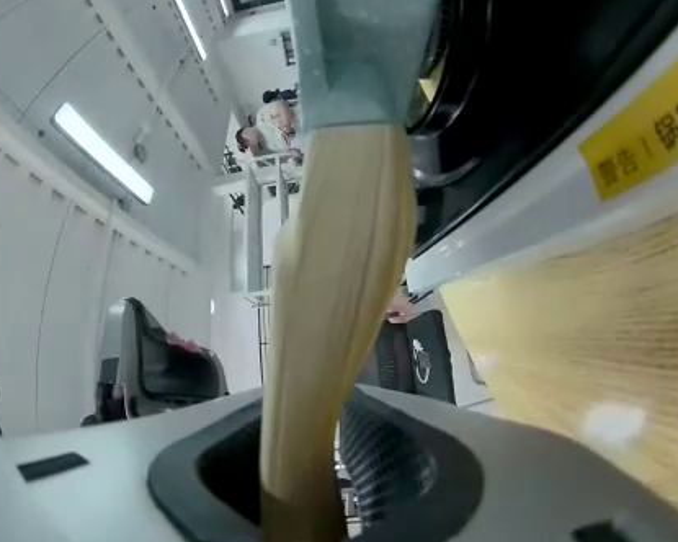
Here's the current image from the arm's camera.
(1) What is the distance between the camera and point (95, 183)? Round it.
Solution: 5 feet
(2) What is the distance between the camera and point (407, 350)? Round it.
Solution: 5 feet
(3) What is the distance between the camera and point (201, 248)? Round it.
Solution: 11 feet
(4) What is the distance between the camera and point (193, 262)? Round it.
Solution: 10 feet
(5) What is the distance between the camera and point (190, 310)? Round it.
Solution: 10 feet
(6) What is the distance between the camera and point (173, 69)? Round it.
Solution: 8 feet
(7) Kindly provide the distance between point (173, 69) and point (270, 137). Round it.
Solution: 8 feet
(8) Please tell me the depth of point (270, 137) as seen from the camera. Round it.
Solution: 7 feet
